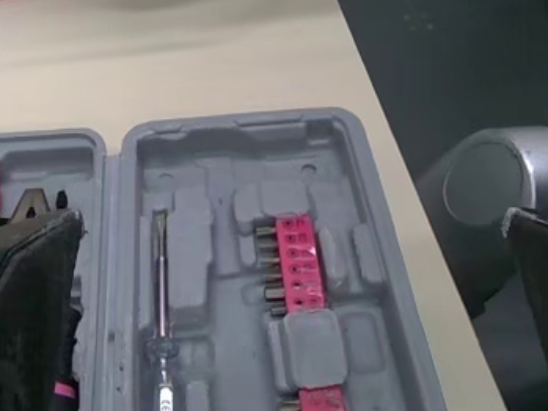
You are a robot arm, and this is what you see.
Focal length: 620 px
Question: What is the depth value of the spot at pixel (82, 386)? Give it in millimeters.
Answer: 236 millimeters.

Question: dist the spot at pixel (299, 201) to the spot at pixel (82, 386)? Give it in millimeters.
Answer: 122 millimeters.

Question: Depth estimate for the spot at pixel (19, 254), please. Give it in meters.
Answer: 0.075 meters.

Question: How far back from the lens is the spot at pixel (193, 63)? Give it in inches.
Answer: 14.3 inches.

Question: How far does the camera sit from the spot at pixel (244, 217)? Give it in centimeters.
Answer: 28.3 centimeters.

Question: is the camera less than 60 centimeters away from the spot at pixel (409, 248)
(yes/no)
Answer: Yes.

